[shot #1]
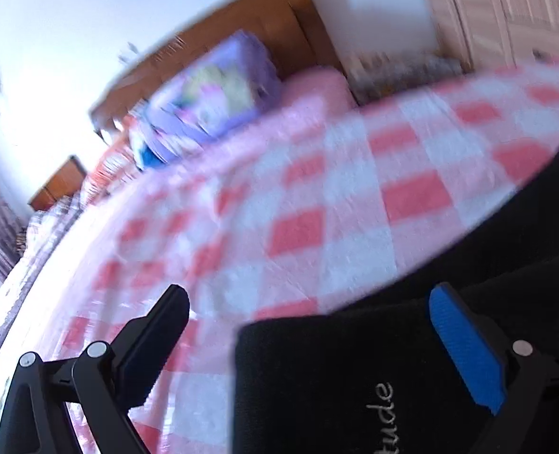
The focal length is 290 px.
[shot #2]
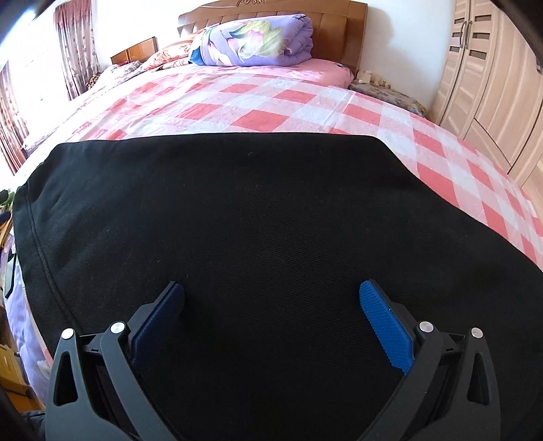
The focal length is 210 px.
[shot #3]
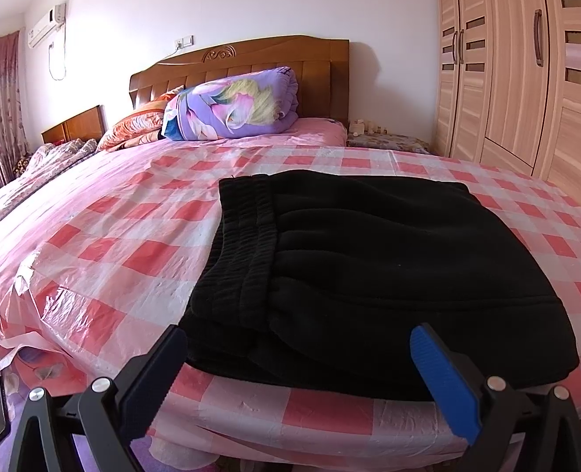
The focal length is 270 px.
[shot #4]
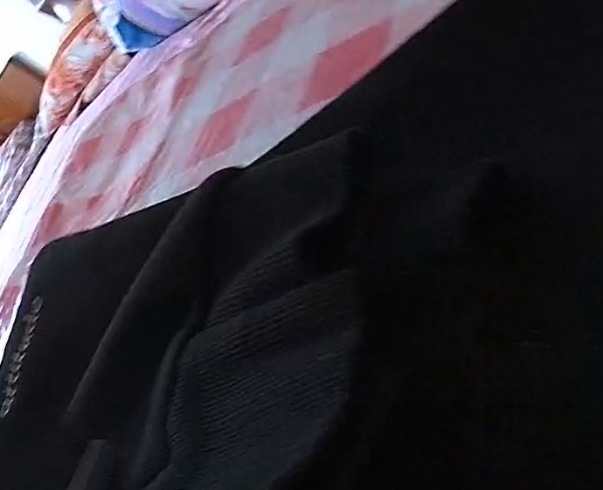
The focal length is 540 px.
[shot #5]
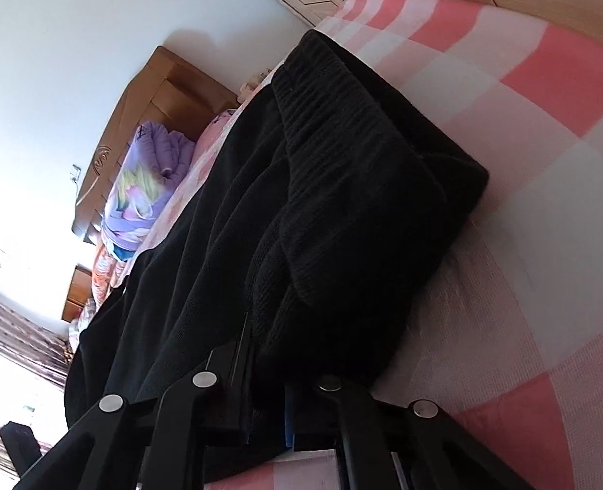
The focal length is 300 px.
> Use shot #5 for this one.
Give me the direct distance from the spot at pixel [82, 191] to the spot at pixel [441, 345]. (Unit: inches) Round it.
approx. 101 inches
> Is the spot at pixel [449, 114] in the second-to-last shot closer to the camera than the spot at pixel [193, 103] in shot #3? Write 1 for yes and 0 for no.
1
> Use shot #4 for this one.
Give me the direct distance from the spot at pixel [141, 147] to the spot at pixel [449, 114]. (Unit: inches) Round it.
approx. 16 inches
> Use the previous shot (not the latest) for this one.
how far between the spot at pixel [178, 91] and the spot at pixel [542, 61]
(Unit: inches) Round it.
approx. 17 inches
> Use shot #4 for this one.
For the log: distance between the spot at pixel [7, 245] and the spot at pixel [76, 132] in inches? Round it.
approx. 16 inches
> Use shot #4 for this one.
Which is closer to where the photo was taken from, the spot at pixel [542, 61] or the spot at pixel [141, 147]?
the spot at pixel [542, 61]
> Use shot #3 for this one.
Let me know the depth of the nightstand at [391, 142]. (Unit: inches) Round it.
approx. 59 inches
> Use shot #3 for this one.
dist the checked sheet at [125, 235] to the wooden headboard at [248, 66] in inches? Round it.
approx. 65 inches
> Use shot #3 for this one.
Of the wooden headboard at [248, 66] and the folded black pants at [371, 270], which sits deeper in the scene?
the wooden headboard
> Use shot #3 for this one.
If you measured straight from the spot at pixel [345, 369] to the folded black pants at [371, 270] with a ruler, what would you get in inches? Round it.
approx. 3 inches
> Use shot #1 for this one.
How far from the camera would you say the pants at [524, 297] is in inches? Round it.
approx. 3 inches
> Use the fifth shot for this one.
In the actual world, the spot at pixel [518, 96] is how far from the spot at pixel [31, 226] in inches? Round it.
approx. 133 inches
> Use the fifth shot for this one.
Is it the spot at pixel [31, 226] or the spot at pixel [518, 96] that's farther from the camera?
the spot at pixel [31, 226]
